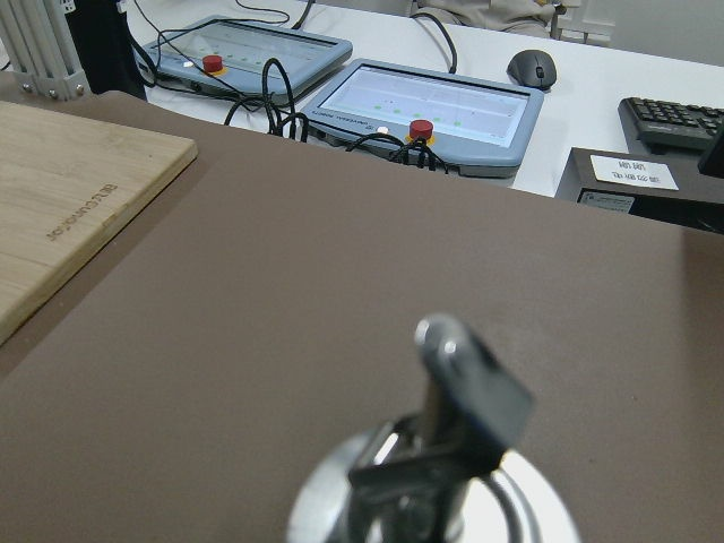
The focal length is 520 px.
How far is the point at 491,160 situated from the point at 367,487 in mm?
504

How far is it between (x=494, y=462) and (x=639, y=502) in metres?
0.142

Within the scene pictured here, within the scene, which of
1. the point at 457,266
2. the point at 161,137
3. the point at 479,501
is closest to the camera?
the point at 479,501

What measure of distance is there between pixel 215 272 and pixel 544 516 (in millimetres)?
252

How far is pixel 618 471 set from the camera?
0.886 ft

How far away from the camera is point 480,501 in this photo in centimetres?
25.1

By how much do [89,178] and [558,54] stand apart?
82.8 cm

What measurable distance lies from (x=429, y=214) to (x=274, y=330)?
16.5cm

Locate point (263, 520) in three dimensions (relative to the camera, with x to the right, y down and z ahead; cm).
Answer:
(-4.7, 11.9, 24.7)

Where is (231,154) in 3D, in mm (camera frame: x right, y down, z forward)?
(-120, -105, 476)

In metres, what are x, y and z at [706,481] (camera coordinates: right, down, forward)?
(0.176, 0.109, 0.267)

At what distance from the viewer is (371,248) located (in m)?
0.390

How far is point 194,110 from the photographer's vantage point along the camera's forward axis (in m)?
0.743

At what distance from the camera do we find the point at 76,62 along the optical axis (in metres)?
0.522

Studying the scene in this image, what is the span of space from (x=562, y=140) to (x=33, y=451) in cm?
68.4

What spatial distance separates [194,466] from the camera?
26.5 centimetres

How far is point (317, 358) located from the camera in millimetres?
317

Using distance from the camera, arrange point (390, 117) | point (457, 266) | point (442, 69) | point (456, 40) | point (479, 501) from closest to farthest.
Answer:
point (479, 501)
point (457, 266)
point (390, 117)
point (442, 69)
point (456, 40)

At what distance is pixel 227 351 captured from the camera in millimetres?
318

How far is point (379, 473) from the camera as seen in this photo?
7.19 inches

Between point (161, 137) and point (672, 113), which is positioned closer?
point (161, 137)

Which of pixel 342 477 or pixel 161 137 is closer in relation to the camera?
pixel 342 477
